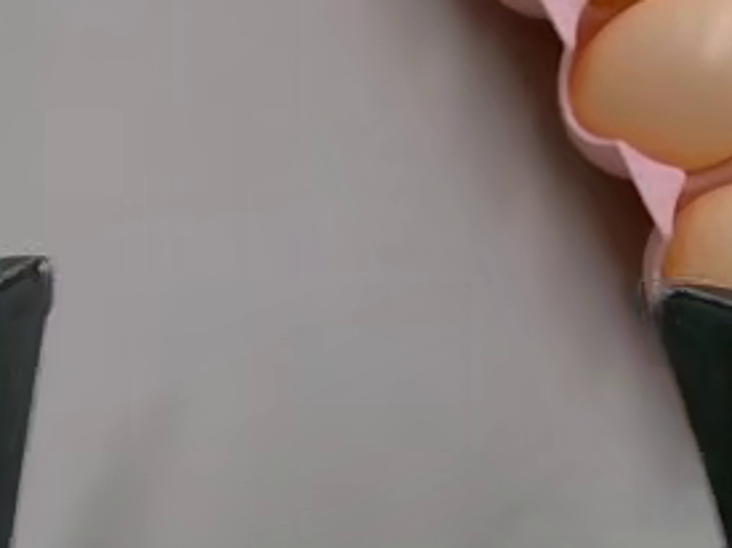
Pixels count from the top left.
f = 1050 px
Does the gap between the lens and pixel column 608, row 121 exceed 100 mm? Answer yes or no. Yes
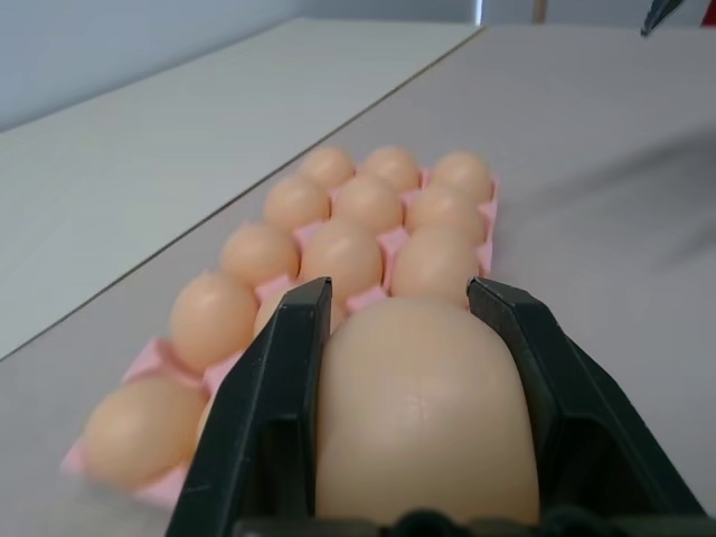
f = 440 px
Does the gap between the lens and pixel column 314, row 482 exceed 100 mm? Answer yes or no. No
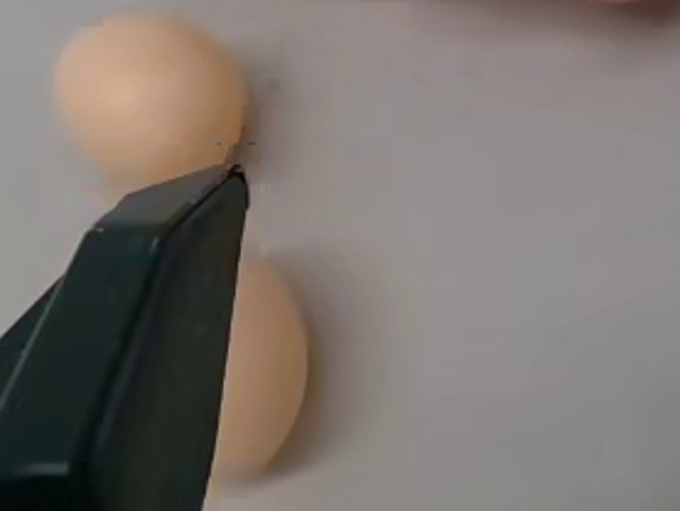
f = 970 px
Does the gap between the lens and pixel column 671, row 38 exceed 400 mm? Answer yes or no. No
